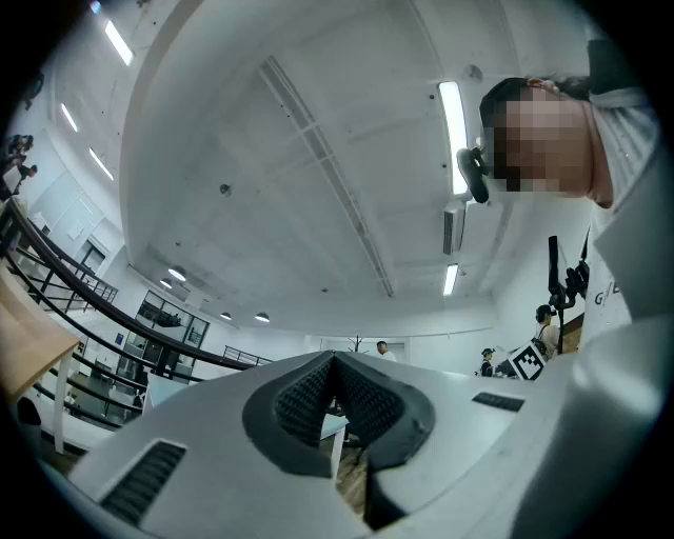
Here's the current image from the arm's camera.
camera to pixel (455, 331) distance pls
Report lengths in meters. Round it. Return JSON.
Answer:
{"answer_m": 3.92}
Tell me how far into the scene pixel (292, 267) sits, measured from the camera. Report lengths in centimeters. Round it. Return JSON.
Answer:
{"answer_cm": 477}
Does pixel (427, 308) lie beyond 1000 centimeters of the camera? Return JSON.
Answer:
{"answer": false}
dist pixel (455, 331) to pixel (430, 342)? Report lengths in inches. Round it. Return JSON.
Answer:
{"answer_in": 33}
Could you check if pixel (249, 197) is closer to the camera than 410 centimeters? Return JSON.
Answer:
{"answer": true}
